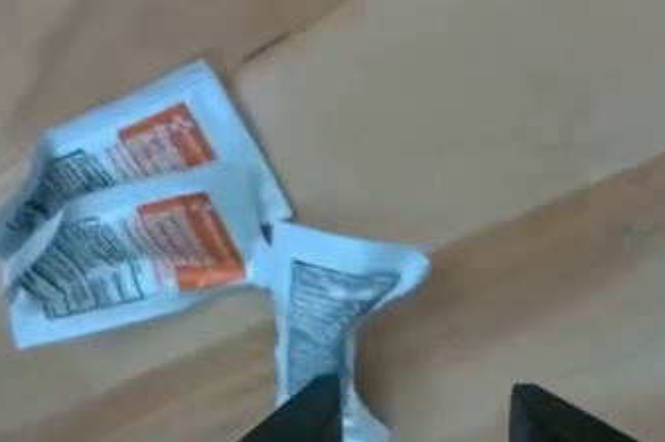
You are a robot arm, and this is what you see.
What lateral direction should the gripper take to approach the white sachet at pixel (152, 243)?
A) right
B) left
B
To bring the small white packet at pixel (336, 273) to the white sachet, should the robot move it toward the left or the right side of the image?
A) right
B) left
B
